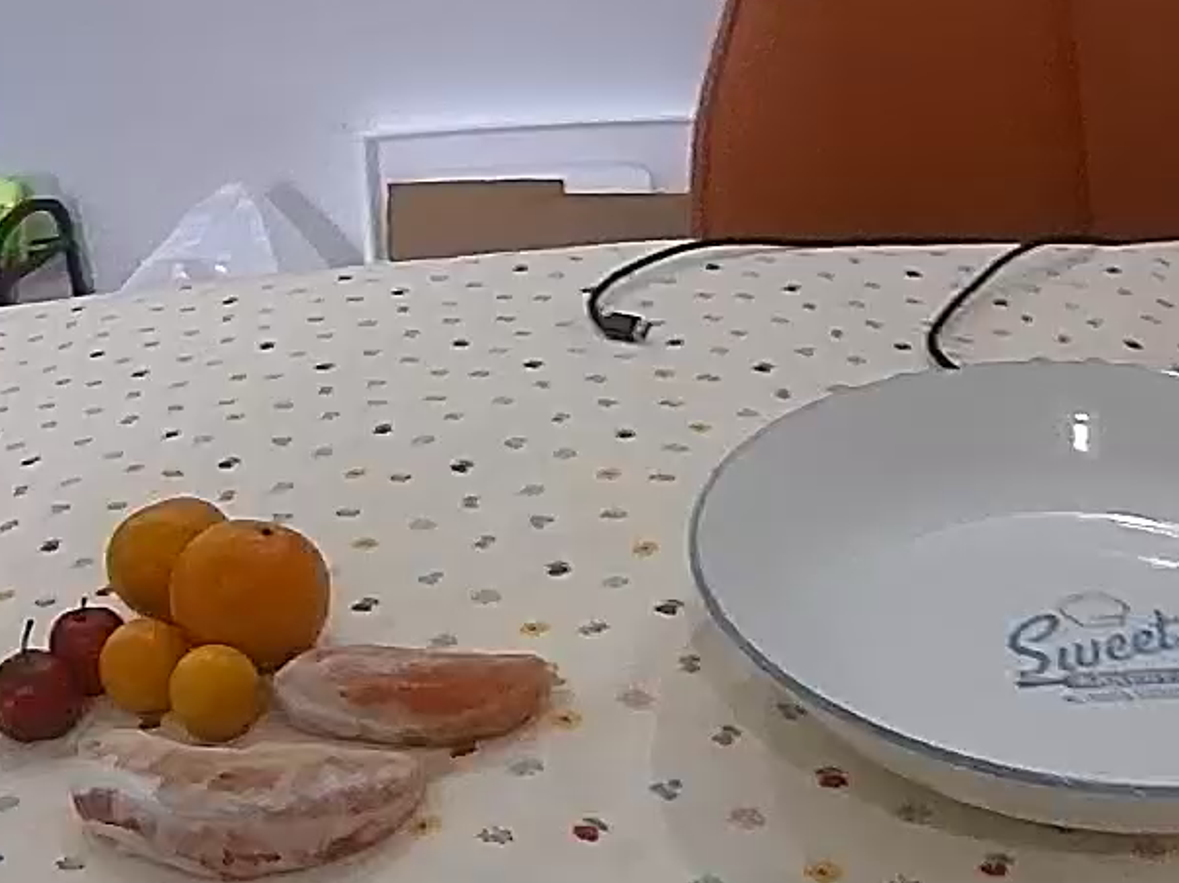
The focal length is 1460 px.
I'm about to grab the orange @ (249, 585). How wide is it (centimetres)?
4.3 cm
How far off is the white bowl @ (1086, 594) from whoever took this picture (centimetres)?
37.4 cm
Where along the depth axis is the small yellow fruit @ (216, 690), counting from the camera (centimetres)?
36.3 cm
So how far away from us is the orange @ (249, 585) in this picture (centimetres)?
38.1 cm
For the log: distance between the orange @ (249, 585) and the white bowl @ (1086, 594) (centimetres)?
22.3 cm
